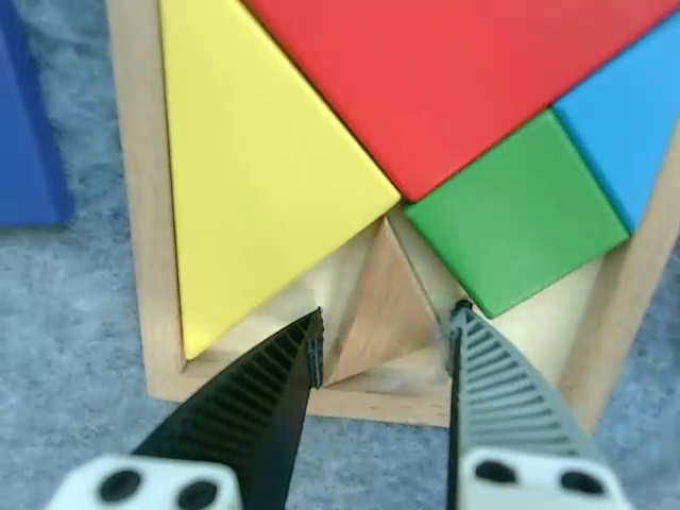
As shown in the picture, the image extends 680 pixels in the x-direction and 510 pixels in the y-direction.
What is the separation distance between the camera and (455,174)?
0.336ft

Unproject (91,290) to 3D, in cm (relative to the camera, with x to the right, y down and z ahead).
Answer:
(-6.4, 0.9, 12.4)

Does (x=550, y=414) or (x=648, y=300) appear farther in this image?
(x=648, y=300)

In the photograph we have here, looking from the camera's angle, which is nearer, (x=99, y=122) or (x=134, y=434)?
(x=99, y=122)

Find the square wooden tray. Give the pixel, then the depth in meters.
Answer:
(152, 213), 0.108 meters

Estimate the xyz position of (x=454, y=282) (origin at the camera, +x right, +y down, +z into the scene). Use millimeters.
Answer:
(28, 7, 119)

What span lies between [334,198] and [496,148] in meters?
0.04

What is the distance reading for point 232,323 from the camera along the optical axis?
4.61 inches

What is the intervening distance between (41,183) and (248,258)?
4.7cm

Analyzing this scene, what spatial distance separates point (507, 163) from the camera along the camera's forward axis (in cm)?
10.1

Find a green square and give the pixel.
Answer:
[514,211]

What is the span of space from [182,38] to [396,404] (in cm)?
10.3

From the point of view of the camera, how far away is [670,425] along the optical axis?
0.14 metres

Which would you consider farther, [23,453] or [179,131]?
[23,453]

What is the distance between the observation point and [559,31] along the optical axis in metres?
0.09

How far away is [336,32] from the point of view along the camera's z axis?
0.301 ft

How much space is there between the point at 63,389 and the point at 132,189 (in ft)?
0.23

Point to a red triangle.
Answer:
(447, 74)

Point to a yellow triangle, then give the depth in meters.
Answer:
(254,181), 0.104 meters

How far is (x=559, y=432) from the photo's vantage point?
0.268 feet

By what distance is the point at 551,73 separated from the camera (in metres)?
0.09

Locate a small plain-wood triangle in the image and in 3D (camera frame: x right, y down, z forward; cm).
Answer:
[377, 308], at (0.9, 1.3, 11.7)
